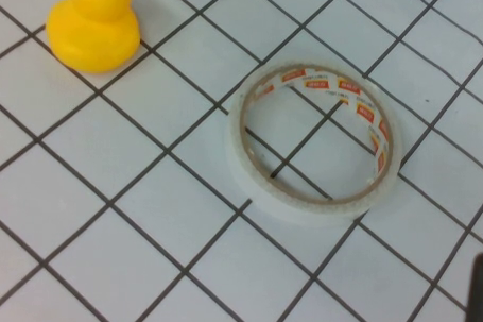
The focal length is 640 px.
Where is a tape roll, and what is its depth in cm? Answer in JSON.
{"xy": [359, 95], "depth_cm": 35.6}
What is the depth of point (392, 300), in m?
0.32
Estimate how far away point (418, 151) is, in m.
0.36
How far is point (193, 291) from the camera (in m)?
0.30
